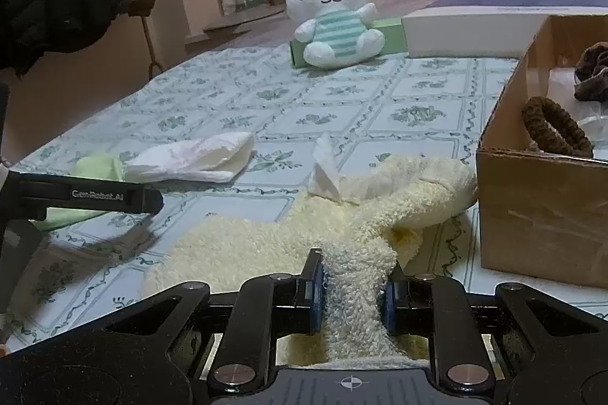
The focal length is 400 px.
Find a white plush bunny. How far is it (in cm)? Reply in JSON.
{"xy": [329, 3], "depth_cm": 52.4}
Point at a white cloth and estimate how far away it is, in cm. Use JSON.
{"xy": [213, 159], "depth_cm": 30.0}
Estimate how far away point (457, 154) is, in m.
0.28
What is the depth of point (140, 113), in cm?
52.5
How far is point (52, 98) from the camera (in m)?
1.17
